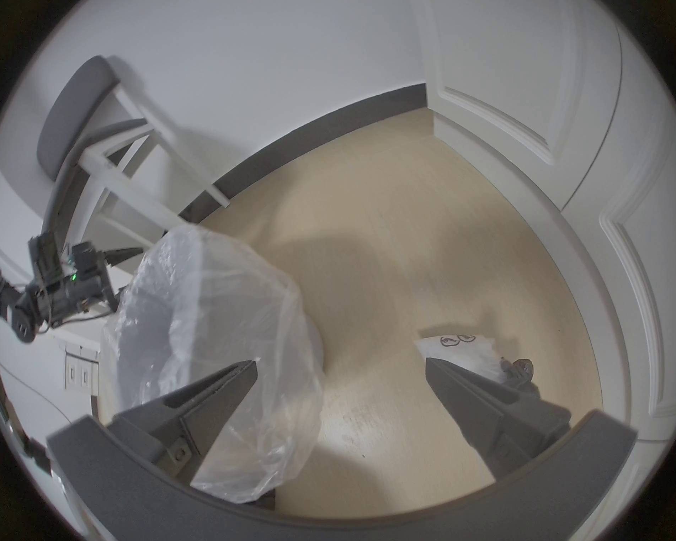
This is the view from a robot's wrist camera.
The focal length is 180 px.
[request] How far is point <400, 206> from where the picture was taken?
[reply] roughly 36.2 cm
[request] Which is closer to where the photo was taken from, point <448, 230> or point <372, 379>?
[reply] point <372, 379>
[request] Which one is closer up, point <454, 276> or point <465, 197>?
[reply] point <454, 276>
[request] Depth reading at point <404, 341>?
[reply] roughly 26.0 cm
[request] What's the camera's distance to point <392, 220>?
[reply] roughly 35.5 cm
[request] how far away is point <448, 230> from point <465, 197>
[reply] roughly 9.8 cm
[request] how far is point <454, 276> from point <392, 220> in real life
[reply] roughly 16.0 cm
